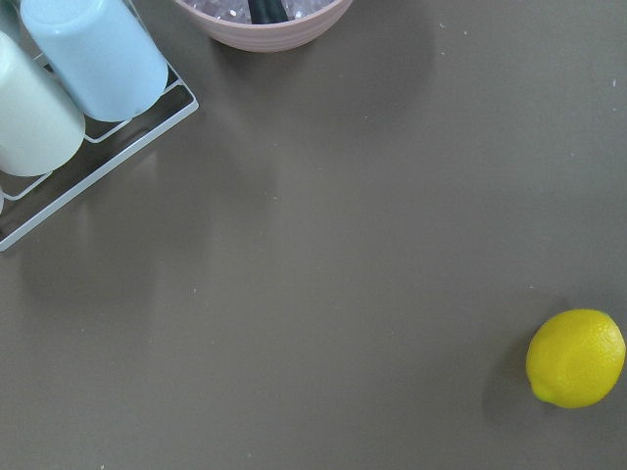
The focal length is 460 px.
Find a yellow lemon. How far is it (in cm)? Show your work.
Location: (575, 354)
Edge pixels: (575, 309), (575, 407)
Size in the image = 407 - 309 = 98 px
True size ~ 7.8 cm
Distance = focal length * true size / size in the image = 460 * 7.8 / 98 = 36.6 cm
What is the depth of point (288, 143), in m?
0.43
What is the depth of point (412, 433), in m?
0.40
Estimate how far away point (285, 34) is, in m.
0.37
